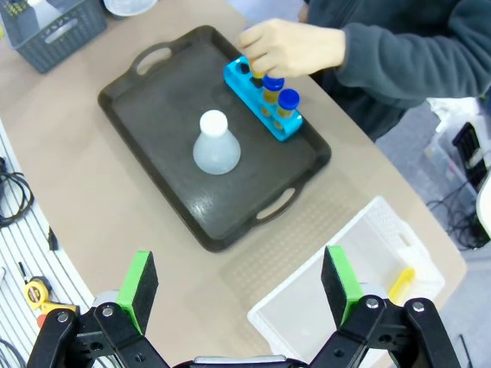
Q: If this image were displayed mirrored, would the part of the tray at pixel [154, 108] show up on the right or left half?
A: Right
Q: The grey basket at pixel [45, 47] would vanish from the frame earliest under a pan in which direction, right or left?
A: Right
